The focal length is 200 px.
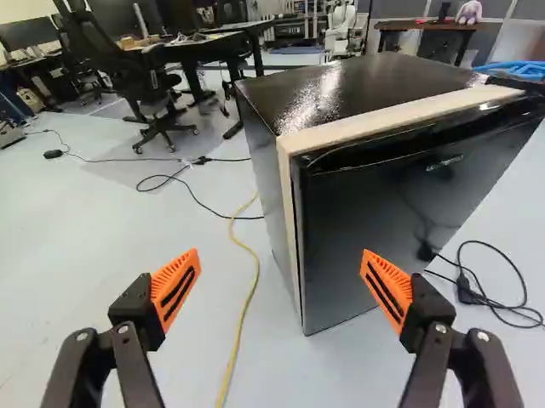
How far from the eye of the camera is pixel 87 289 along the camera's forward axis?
3.378 feet

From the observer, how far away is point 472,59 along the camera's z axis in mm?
2276

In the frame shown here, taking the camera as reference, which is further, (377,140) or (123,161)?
(123,161)

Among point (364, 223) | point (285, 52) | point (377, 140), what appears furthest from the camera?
point (285, 52)

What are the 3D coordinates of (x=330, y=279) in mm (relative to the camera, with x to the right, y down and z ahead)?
(113, 152, 460)

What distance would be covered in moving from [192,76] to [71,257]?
2.488 metres

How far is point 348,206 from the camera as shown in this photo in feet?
0.987

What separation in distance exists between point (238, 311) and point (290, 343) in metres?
0.251

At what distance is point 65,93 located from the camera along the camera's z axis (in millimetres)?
3949

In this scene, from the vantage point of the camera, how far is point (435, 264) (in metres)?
0.937

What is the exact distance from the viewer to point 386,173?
0.278 meters

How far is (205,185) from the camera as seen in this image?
4.935 feet

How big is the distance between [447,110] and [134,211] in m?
1.694

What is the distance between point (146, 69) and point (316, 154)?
5.704 feet

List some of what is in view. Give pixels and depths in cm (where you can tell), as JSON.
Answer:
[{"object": "black door", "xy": [383, 222], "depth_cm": 36.4}, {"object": "yellow cable", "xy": [243, 315]}]

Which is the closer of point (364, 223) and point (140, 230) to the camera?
point (364, 223)

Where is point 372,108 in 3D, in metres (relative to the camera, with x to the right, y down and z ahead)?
(0.139, -0.158, 0.307)

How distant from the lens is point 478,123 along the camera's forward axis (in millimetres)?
287
